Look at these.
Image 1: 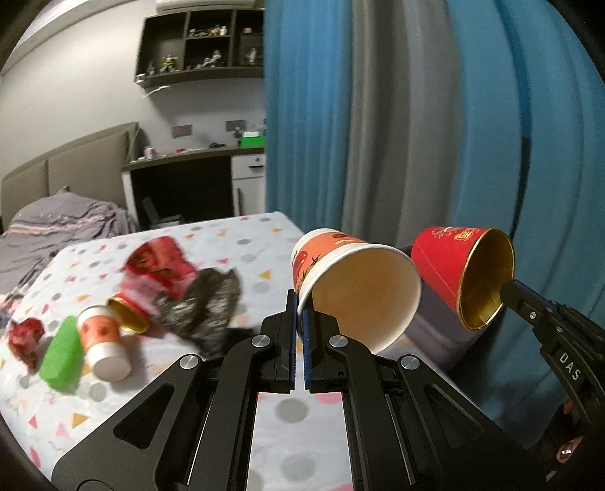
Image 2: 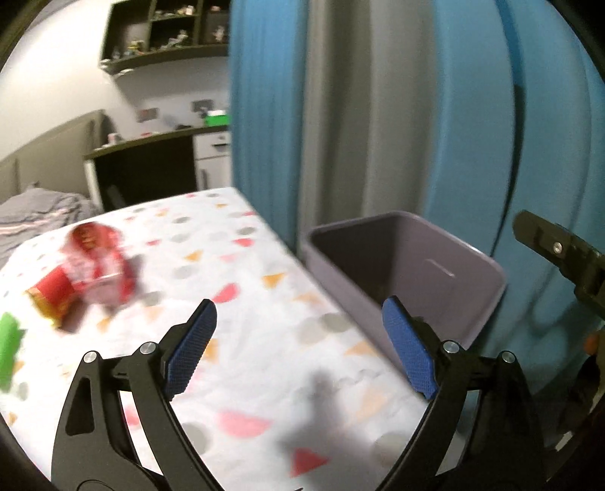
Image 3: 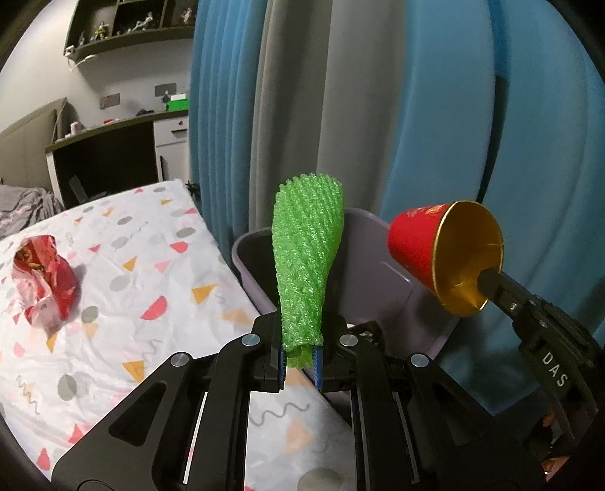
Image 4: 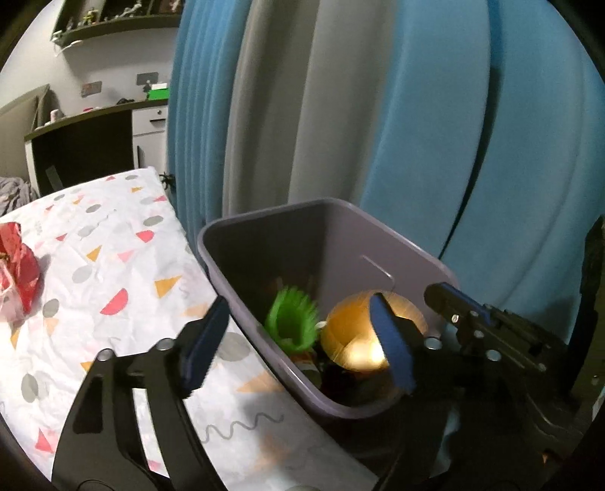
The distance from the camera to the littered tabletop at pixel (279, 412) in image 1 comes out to 0.187 m.
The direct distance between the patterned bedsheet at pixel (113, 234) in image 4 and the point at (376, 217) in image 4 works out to 0.383 m.
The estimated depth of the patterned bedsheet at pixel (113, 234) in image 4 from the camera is 0.245 m.
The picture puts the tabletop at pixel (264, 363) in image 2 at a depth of 0.180 m.
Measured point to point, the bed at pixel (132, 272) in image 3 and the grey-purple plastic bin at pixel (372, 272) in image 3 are 0.371 m apart.
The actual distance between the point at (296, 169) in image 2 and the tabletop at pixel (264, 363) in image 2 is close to 0.470 m.
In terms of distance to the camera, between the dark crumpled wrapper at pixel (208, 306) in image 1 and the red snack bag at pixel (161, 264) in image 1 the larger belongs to the red snack bag.
